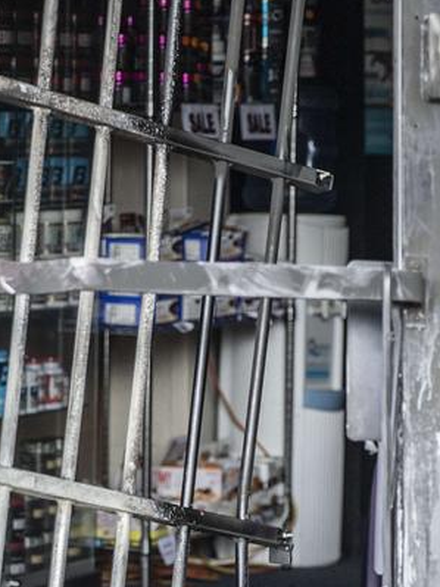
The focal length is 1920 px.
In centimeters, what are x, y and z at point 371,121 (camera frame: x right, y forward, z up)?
(59, 760, 67)

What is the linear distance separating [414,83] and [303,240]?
4.77 metres

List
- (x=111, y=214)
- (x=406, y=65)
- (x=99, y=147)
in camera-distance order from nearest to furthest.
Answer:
(x=406, y=65), (x=99, y=147), (x=111, y=214)

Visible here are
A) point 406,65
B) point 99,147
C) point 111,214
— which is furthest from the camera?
point 111,214

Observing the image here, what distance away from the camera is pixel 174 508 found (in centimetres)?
312

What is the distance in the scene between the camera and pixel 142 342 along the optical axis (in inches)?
124

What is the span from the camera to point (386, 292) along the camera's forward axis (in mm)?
2640

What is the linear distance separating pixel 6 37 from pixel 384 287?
12.6 ft

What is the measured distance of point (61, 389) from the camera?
265 inches

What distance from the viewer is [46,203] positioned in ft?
21.4

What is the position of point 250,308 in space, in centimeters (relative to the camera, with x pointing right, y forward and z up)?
(12, 762, -6)

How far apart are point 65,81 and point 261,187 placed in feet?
4.37

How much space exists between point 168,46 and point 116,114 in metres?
0.18

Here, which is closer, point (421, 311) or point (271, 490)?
point (421, 311)

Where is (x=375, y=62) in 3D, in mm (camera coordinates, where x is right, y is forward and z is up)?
(606, 7565, 896)

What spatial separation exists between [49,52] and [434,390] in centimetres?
93

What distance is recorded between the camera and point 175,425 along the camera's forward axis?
7.86m

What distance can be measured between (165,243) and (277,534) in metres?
4.05

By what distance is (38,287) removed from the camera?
2.68 meters

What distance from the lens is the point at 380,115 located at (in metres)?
7.57

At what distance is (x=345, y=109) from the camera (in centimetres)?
762

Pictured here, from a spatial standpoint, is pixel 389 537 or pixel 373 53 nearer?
pixel 389 537

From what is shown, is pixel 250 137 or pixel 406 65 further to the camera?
pixel 250 137
